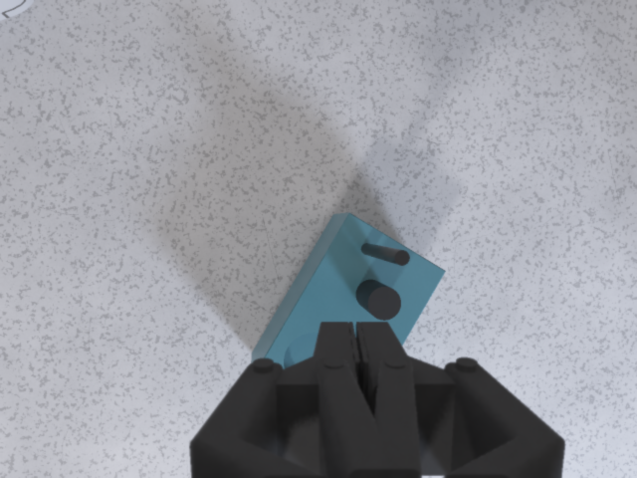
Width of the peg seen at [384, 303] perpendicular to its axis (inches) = 0.5
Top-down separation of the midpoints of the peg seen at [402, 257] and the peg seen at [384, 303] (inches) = 0.8
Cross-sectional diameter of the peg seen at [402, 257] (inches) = 0.2
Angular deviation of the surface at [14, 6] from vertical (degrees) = 0
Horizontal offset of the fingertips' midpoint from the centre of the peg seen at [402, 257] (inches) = 1.3
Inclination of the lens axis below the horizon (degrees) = 84
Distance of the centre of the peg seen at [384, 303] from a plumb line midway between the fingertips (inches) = 1.0
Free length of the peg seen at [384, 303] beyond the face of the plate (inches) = 1.1
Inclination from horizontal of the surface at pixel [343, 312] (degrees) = 0
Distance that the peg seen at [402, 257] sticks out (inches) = 2.4
